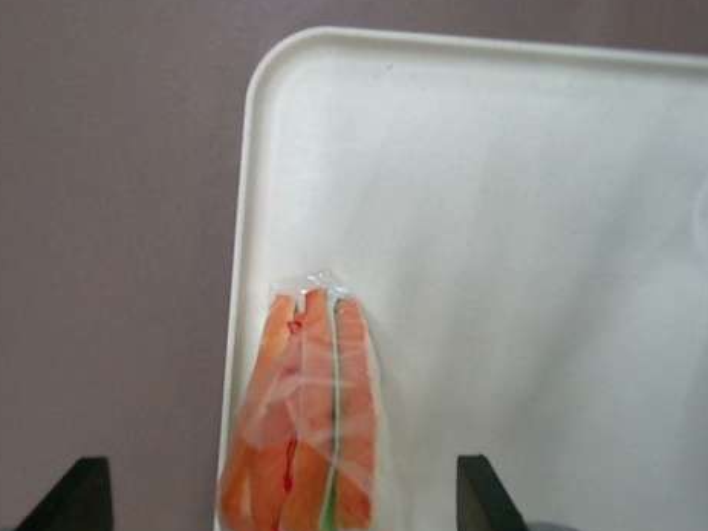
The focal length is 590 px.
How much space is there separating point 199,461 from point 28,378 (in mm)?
92

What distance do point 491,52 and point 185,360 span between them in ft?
0.631

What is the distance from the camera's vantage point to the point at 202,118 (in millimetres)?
259

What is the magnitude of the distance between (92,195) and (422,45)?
16.2 cm

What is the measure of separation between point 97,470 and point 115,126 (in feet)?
0.585

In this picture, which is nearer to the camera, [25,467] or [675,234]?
[675,234]

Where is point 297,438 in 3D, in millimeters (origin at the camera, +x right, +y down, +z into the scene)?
(-20, 60, 205)

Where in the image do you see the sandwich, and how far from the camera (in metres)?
[308,436], 0.205 metres

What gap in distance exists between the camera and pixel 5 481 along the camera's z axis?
285mm

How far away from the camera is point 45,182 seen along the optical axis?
0.870 feet

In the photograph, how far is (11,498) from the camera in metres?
0.286

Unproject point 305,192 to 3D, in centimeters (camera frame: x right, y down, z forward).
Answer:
(-2.2, -3.2, 25.7)

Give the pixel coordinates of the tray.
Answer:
[548, 276]

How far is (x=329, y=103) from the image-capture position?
25.2cm

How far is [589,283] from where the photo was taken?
0.848 ft

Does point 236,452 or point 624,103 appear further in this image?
point 624,103

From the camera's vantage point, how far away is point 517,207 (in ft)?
0.838

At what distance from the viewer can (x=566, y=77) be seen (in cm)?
24.8

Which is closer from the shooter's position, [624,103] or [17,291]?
[624,103]
